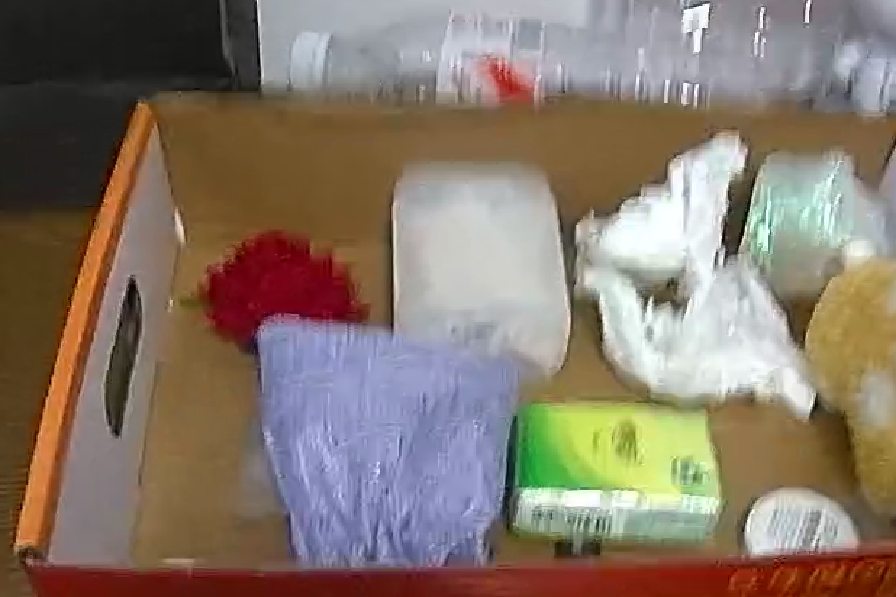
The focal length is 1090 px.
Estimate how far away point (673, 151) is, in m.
0.43
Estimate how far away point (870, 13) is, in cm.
49.1
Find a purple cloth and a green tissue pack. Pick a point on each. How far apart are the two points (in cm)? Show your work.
Purple cloth: at (379, 441), depth ≈ 31.7 cm
Green tissue pack: at (612, 471), depth ≈ 33.8 cm
Offset in the image plane ≈ 7.4 cm
Depth offset = 33.8 - 31.7 = 2.1 cm
Distance = √(offset in the image plane² + depth offset²) = √(7.4² + 2.1²) = 7.7 cm
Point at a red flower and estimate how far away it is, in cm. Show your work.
Pixel: (277, 291)
Edges: (203, 308), (347, 267)
Span in pixels = √((347 - 203)² + (308 - 267)²) = 150 px
Actual span ≈ 5.6 cm
Distance from the camera = focal length × actual span / span in pixels = 1090 × 5.6 / 150 = 40.7 cm
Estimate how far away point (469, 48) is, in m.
0.47
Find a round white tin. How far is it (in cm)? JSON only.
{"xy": [798, 519], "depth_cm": 34.2}
